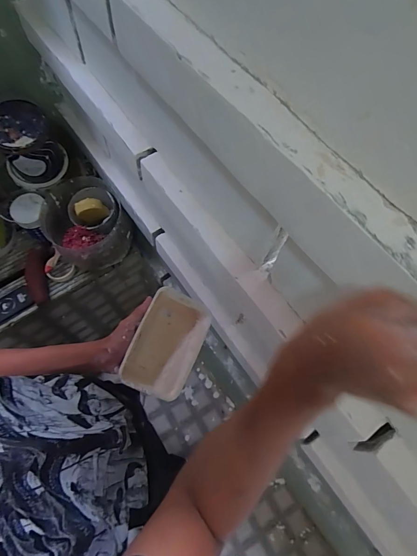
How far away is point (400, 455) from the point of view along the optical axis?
44.1 centimetres

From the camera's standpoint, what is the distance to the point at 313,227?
0.31 m

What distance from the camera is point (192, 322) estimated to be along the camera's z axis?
0.60 m

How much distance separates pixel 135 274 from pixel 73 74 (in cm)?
67.9

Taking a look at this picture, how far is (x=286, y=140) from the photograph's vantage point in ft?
0.96

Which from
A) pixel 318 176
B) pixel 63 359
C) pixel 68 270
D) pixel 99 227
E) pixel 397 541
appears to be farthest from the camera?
pixel 68 270

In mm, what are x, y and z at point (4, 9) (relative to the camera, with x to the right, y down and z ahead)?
(-474, -624, 773)

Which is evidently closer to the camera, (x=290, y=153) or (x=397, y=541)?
(x=290, y=153)

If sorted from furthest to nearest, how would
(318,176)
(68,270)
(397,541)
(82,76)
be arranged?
1. (68,270)
2. (82,76)
3. (397,541)
4. (318,176)

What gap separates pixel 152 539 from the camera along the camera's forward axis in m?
0.30

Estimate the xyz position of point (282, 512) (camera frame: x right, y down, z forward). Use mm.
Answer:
(284, 900, 1277)

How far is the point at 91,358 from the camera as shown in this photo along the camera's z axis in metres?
0.53

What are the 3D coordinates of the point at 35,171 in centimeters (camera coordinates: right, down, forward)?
(-48.6, -29.9, 93.6)

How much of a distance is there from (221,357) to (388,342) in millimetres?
910

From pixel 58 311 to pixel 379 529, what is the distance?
3.341ft

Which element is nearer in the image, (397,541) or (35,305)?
(397,541)

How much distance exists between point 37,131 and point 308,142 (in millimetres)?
820

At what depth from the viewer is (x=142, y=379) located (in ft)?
1.85

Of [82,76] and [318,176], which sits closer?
[318,176]

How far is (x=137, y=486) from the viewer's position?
0.45m

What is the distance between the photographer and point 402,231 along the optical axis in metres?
0.26

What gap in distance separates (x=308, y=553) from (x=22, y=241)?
5.075ft

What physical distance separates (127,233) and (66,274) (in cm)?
25.0
